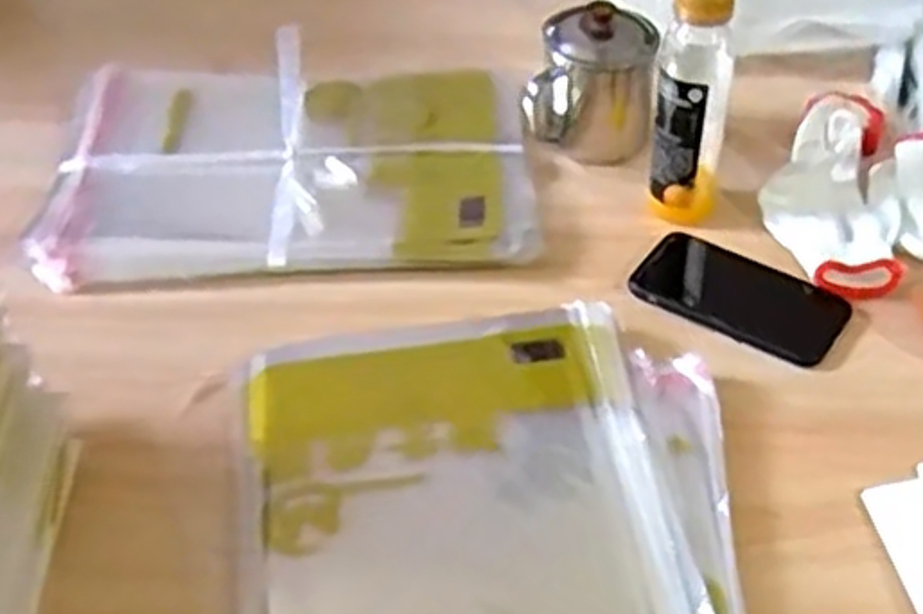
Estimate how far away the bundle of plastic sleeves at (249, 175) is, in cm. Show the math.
Edges: (27, 230), (536, 194)
Physical span ≈ 39.2 cm
Apparent span = √((536 - 27)² + (230 - 194)²) = 510 px
Focal length ≈ 1090 px
Distance = focal length × physical span / apparent span = 1090 × 39.2 / 510 = 83.8 cm
